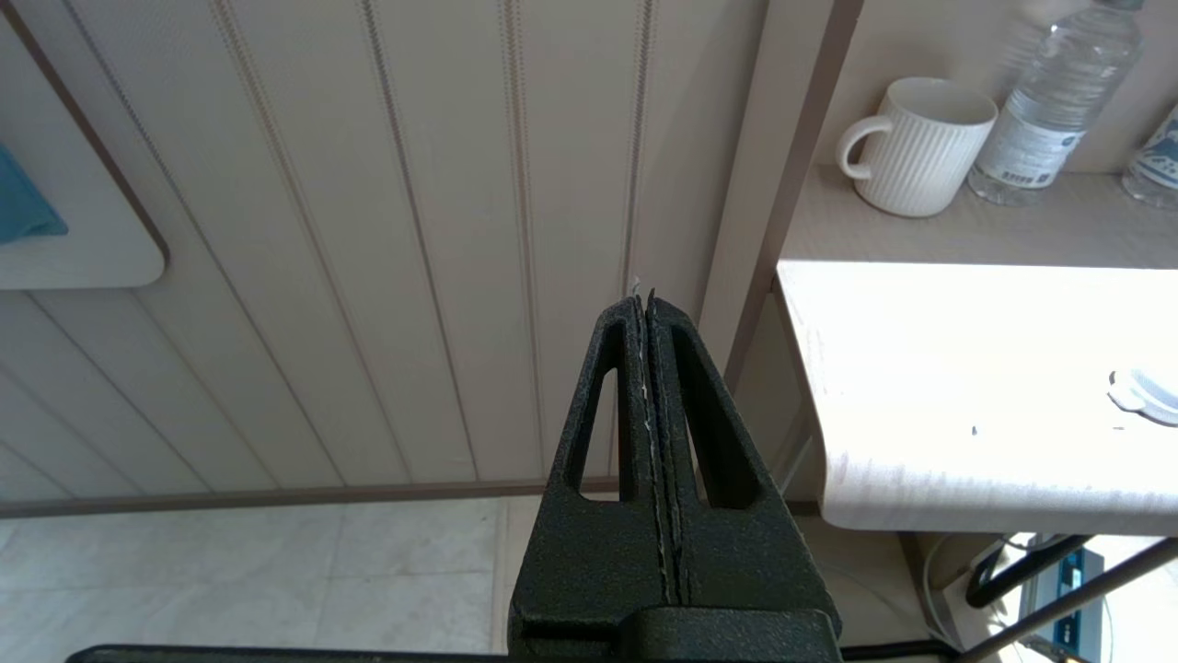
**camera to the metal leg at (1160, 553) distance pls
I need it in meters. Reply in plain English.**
From the viewpoint of this photo, the metal leg at (1160, 553) is 0.669 meters away.

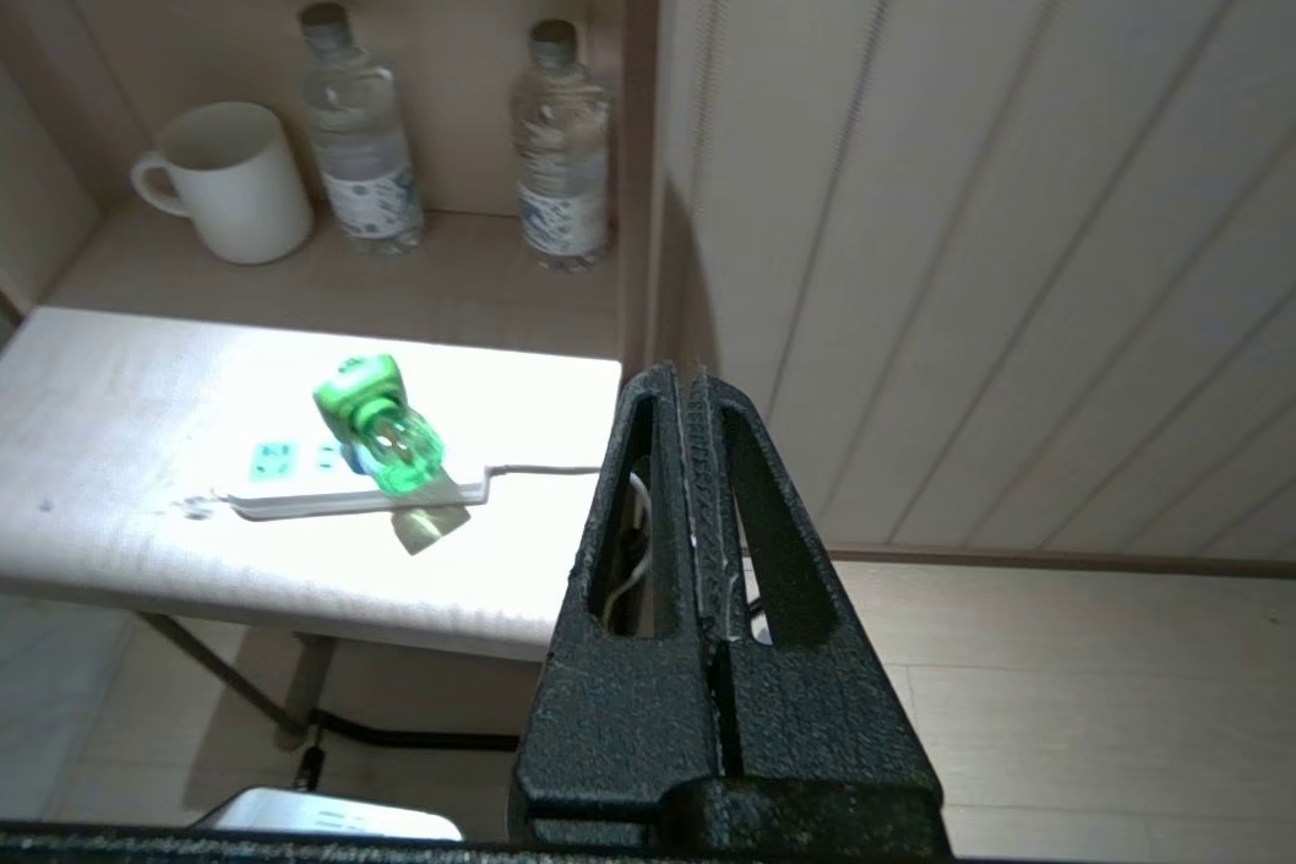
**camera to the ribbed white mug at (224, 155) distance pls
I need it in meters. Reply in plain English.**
From the viewpoint of this photo, the ribbed white mug at (224, 155) is 0.656 meters away.

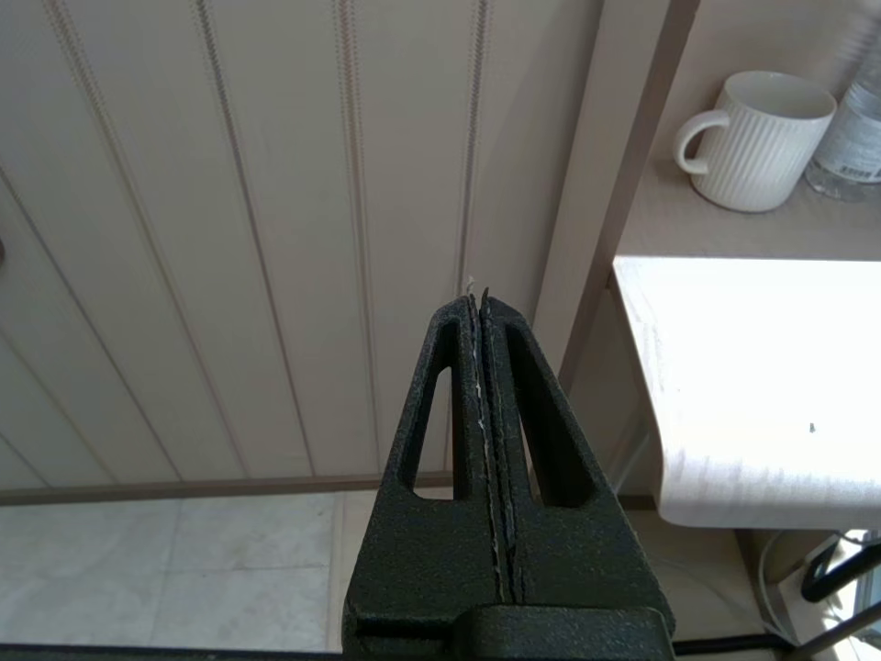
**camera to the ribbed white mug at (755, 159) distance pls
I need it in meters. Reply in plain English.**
From the viewpoint of this photo, the ribbed white mug at (755, 159) is 0.522 meters away.

